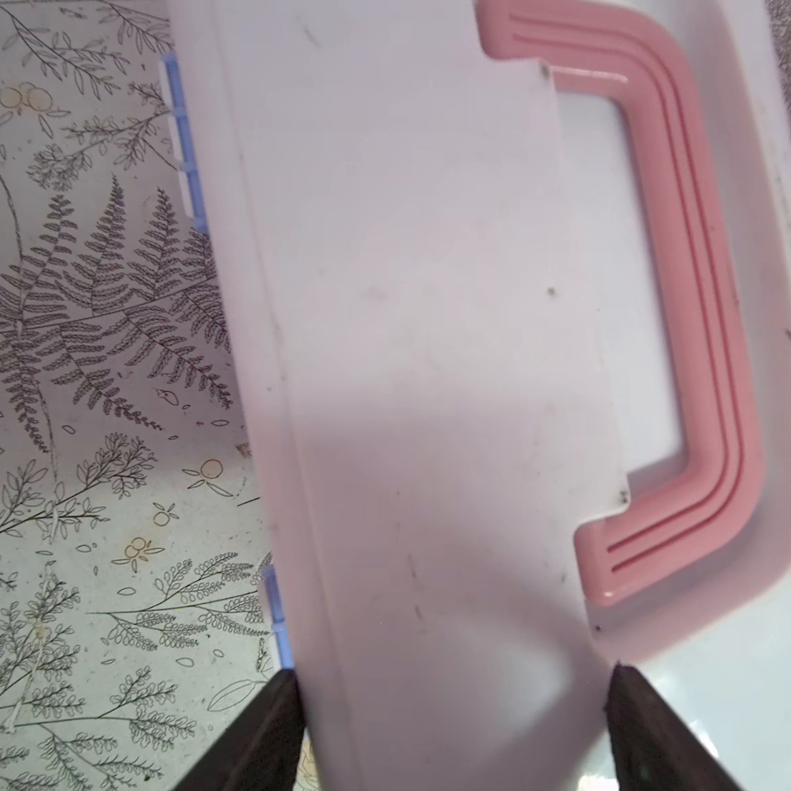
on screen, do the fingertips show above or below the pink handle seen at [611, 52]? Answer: below
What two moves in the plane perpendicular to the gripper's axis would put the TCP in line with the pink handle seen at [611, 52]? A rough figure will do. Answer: 37 mm to the right, 113 mm up
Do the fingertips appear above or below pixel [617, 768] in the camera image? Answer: above
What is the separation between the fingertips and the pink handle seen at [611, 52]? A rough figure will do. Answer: 136 mm
